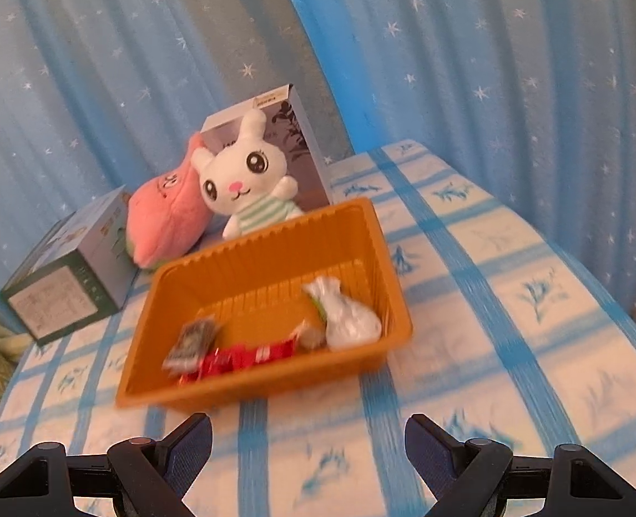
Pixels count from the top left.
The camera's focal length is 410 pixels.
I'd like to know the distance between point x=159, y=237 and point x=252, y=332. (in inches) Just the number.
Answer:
9.6
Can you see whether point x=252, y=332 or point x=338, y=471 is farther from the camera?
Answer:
point x=252, y=332
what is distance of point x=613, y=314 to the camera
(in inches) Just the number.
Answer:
11.9
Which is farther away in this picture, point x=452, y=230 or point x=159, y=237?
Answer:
point x=159, y=237
